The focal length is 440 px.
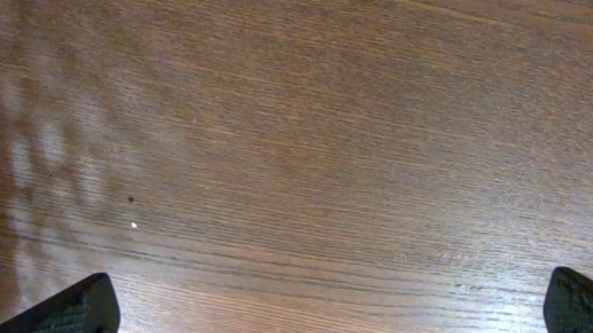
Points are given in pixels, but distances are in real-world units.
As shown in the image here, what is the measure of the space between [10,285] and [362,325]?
0.698 ft

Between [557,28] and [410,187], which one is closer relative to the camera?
[557,28]

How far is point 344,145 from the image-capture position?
8.25 inches

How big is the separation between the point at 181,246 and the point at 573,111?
0.692ft

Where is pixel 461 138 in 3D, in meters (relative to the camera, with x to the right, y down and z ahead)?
(0.078, -0.013, 0.199)

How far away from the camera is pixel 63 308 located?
0.271 ft

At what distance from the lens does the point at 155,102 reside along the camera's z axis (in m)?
0.214

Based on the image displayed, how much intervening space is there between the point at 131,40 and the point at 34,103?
0.064 metres

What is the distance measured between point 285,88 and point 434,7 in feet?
0.246

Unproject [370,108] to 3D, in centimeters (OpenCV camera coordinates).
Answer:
(3.5, -2.7, 20.0)

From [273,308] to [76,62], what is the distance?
0.547 feet

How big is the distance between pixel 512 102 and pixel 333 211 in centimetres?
10.1

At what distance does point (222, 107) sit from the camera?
0.210 m

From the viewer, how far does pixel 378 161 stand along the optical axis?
0.690 ft

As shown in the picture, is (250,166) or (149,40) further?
(250,166)

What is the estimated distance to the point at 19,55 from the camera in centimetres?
21.4

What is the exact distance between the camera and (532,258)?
0.221 meters

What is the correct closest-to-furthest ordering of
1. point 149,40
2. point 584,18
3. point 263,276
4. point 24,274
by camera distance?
point 584,18 < point 149,40 < point 263,276 < point 24,274

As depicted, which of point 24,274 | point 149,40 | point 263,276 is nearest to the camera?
point 149,40

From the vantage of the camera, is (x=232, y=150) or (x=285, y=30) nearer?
(x=285, y=30)

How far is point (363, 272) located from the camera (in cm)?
24.0

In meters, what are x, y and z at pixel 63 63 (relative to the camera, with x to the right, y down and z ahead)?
(-0.110, -0.049, 0.213)

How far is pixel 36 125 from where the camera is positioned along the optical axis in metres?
0.229
